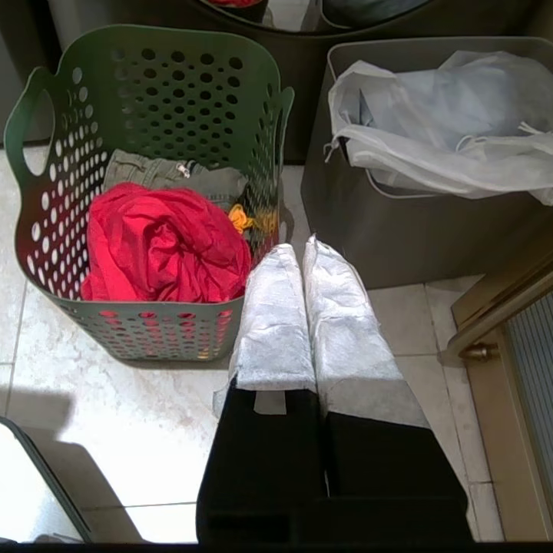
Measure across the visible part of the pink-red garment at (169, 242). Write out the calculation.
Physical size ≈ 22.2 cm
Edges: (87, 241), (246, 243)
Apparent size = √((246 − 87)² + (243 − 241)²) = 159 px
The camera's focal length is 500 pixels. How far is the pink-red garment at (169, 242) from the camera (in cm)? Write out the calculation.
Depth = focal length × physical size ÷ apparent size = 500 × 22.2 ÷ 159 = 69.8 cm
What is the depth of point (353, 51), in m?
0.685
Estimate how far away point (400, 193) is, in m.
0.608
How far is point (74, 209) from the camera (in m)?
0.652
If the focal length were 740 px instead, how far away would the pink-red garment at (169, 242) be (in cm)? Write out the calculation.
Depth = focal length × physical size ÷ apparent size = 740 × 22.2 ÷ 159 = 103.3 cm
